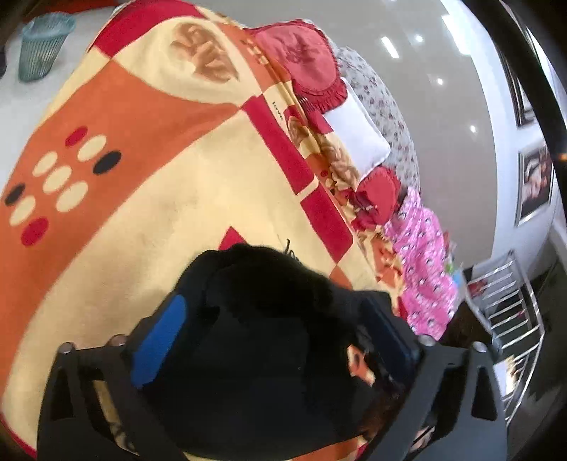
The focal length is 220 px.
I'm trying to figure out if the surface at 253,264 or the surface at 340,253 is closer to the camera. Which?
The surface at 253,264

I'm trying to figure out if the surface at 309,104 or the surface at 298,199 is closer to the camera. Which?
The surface at 298,199

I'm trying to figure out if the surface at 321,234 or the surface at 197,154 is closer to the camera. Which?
The surface at 197,154

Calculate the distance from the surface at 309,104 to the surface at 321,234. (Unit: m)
0.526 m

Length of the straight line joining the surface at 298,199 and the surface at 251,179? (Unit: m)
0.070 m

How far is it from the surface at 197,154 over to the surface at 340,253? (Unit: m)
0.243 m

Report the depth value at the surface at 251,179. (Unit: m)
0.221 m

